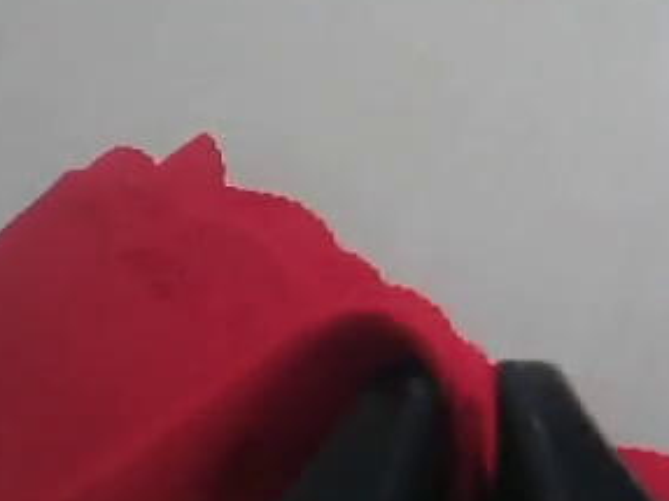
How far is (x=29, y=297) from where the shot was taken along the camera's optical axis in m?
0.282

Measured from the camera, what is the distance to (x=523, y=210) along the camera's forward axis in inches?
11.34

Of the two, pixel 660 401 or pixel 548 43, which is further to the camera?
pixel 548 43

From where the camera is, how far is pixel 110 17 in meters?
0.351

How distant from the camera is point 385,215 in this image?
0.295 m

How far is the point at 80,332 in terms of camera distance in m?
0.272

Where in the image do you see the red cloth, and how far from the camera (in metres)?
[75, 404], 0.262 metres

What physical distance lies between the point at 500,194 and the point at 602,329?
0.152ft

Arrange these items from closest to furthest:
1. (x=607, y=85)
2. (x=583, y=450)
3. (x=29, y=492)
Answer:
(x=583, y=450) < (x=29, y=492) < (x=607, y=85)

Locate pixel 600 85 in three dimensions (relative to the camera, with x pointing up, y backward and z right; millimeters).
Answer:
(45, -307, 73)

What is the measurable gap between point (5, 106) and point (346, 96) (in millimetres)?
97

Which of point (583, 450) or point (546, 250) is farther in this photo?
point (546, 250)

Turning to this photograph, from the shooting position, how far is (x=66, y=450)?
256 mm

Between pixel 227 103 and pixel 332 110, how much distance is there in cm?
3.0

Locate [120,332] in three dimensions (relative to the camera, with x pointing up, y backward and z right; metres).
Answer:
(-0.018, -0.269, -0.048)

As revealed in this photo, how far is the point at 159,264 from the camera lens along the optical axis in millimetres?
277

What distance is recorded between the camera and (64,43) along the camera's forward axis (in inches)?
13.70

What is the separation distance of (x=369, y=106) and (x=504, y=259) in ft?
0.208
